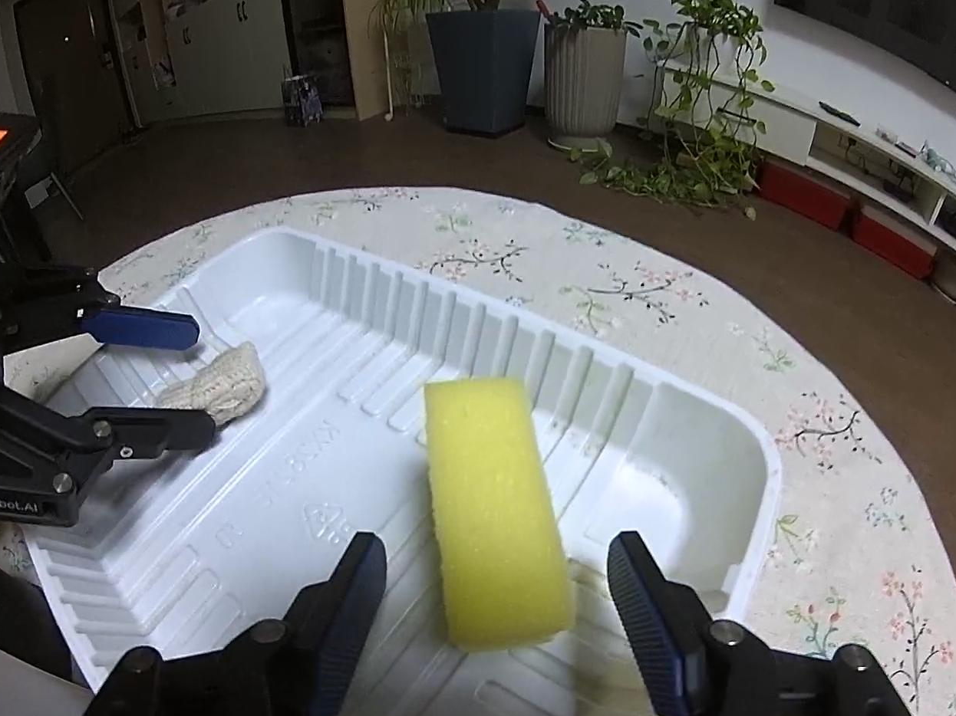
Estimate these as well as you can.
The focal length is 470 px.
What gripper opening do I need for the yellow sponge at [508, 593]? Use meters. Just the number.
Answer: 0.023
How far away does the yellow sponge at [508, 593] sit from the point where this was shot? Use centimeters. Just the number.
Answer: 8.3
